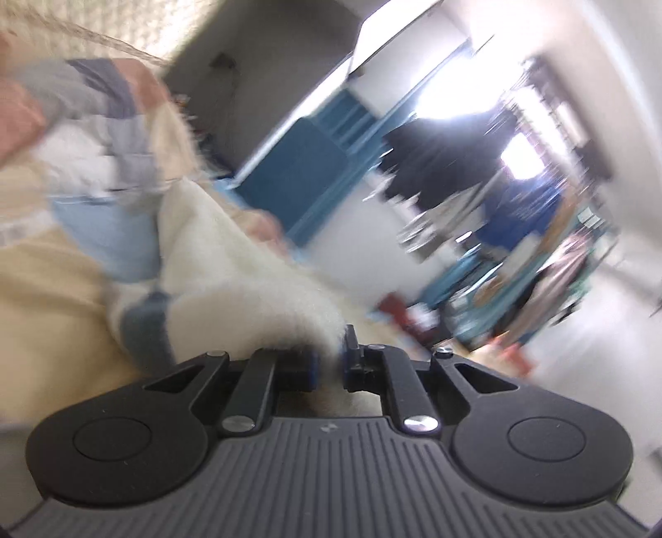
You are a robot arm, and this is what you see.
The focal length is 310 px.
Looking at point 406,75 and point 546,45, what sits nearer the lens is point 546,45.
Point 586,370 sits 1.5 m from the camera.
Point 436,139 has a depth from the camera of 1.4 m.
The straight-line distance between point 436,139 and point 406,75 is 0.9 m.
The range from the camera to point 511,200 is 1.6 m.
